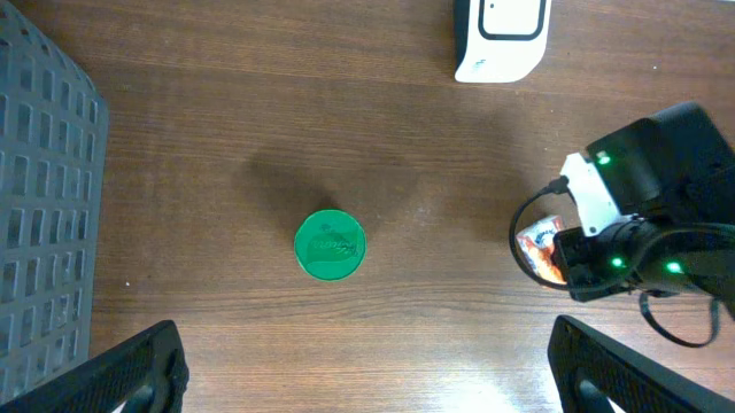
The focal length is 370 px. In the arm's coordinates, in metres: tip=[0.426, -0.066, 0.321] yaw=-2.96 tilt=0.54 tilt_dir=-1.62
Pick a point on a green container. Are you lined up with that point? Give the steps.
Green container: at (330, 244)
Going straight down, the gripper lands at: (329, 261)
Offset right in the picture ~ 0.000 m
Offset up in the picture ~ 0.015 m
Picture right, in the arm's axes = (cos(yaw), sin(yaw)) = (cos(-2.96), sin(-2.96)) = (-0.984, -0.181)
Picture up, in the arm's axes = (-sin(yaw), cos(yaw)) = (0.181, -0.984)
Move = offset right * picture right + offset up * picture up = 0.000 * (-0.984, -0.181) + 0.015 * (0.181, -0.984) = (0.003, -0.015) m
Target = tip + move = (0.426, -0.066) + (0.003, -0.015) = (0.429, -0.081) m
Distance to move = sqrt(0.003**2 + (-0.015)**2) = 0.015 m
Lined up (within 0.02 m)? 0.015 < 0.02, so yes
